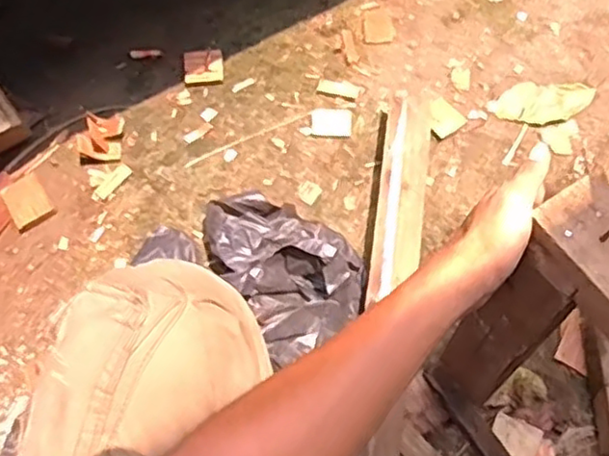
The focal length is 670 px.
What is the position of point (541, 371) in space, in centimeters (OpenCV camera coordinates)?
(29.3, 17.9, 82.6)

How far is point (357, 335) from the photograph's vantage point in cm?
40.7

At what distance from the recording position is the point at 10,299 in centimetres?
90.3

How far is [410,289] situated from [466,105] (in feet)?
2.17

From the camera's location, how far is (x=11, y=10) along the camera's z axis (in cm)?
106.1

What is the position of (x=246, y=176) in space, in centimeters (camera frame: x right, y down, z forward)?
(-8.4, -7.5, 96.6)

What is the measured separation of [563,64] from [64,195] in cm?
78.7

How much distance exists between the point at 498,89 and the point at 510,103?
0.099 feet

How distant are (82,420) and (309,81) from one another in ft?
2.52

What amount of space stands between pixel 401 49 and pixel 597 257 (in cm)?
68.2

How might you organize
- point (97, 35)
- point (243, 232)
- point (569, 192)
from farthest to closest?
point (97, 35) > point (243, 232) > point (569, 192)

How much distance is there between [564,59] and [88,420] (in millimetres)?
956

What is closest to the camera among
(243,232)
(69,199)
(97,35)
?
(243,232)

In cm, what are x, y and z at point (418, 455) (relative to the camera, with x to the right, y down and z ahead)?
(13.4, 26.8, 78.2)

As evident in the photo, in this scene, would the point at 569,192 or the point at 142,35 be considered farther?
the point at 142,35

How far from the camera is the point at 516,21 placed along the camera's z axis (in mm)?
1093

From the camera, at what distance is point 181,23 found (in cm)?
106.0

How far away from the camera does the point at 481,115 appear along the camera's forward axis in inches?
39.88

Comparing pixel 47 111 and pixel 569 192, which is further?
pixel 47 111

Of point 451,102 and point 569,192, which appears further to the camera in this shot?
point 451,102

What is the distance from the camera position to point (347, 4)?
1102 mm

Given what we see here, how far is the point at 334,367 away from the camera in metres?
0.39

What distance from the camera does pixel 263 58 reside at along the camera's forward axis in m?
1.05
